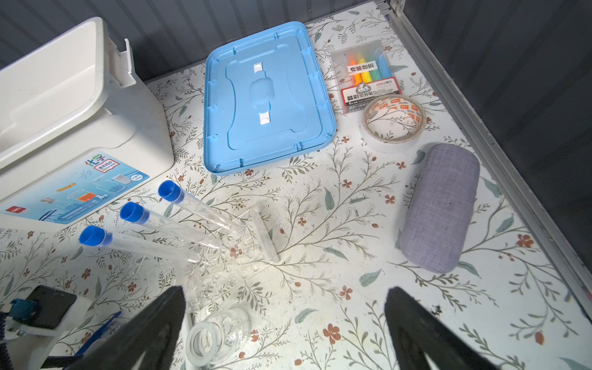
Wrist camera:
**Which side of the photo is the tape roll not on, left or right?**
Left

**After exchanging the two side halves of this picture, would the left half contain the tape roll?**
Yes

